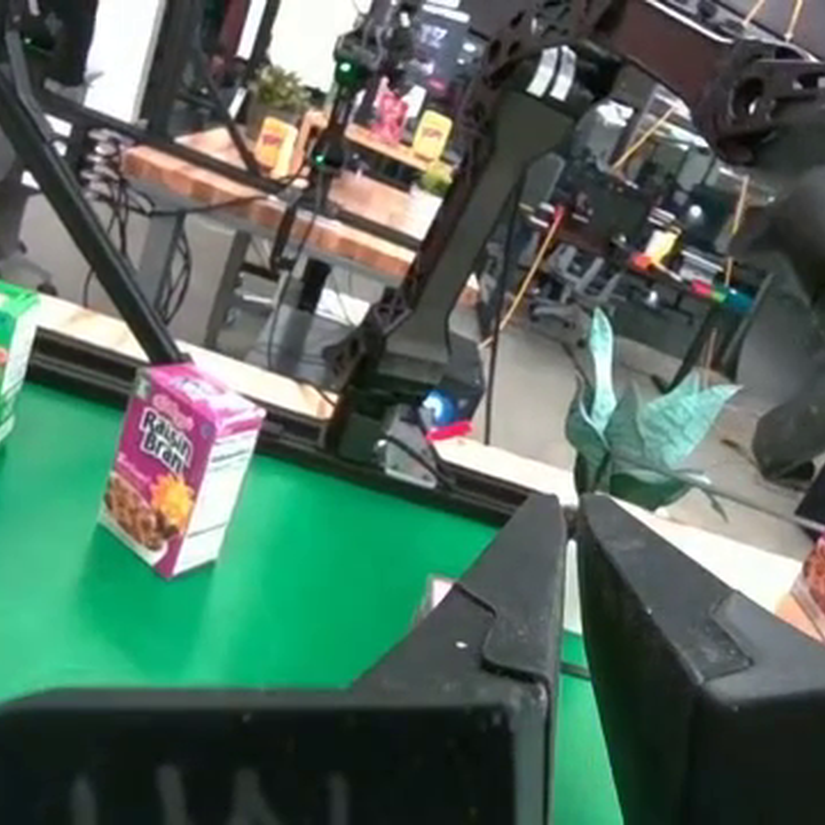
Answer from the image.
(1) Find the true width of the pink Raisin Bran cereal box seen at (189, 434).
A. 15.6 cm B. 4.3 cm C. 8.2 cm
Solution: C.
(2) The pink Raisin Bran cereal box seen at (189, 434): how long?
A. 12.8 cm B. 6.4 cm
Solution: A.
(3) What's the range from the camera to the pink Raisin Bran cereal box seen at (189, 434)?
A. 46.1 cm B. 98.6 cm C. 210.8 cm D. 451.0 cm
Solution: A.
